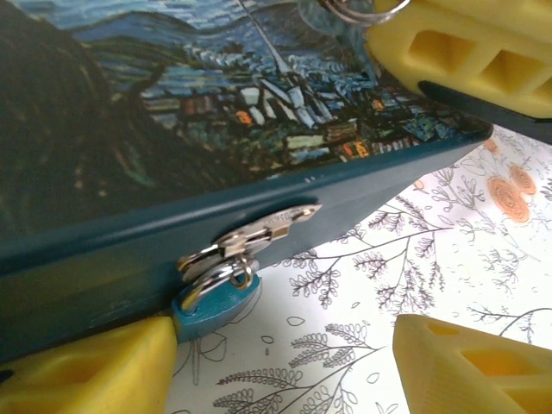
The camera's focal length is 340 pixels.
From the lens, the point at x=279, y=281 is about 12.8cm away.
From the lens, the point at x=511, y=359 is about 6.9cm away.
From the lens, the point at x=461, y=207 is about 20.6cm away.
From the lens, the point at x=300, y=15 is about 7.7cm away.
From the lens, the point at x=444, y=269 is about 17.2cm away.
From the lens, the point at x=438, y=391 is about 7.0cm away.
